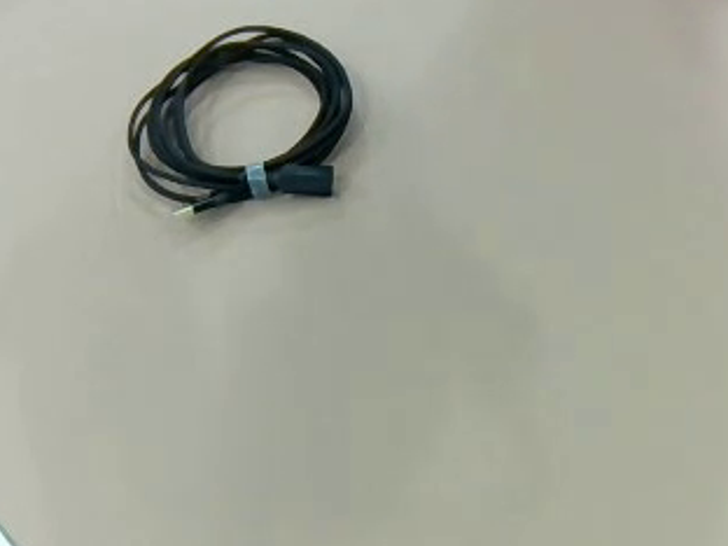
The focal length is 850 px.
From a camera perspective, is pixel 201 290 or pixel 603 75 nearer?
pixel 201 290

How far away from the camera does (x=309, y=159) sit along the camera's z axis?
51.8 cm

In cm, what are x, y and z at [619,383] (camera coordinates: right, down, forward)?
(13.4, 5.8, 43.0)

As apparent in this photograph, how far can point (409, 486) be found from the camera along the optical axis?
1.387ft

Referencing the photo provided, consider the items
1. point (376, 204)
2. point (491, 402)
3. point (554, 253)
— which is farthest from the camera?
point (376, 204)

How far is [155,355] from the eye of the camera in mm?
481

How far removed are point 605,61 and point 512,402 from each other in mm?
245

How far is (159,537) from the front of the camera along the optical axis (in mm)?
429

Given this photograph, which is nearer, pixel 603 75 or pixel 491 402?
pixel 491 402

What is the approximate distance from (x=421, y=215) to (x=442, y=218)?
1.2 centimetres

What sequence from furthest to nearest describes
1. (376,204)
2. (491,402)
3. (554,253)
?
1. (376,204)
2. (554,253)
3. (491,402)

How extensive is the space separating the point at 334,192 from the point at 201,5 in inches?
8.37

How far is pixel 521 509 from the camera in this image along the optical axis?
0.408 meters

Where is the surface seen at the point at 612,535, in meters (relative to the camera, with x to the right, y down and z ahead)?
(0.122, 0.130, 0.394)

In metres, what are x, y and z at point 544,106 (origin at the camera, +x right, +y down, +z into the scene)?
(0.113, -0.107, 0.523)

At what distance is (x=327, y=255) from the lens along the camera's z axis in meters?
0.493

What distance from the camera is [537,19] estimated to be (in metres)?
0.558

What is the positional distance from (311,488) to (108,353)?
0.151 meters

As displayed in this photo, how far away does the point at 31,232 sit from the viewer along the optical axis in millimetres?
539

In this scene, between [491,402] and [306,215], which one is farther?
[306,215]

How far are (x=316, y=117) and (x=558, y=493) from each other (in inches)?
11.08

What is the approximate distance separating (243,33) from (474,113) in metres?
0.174

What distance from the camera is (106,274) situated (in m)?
0.513
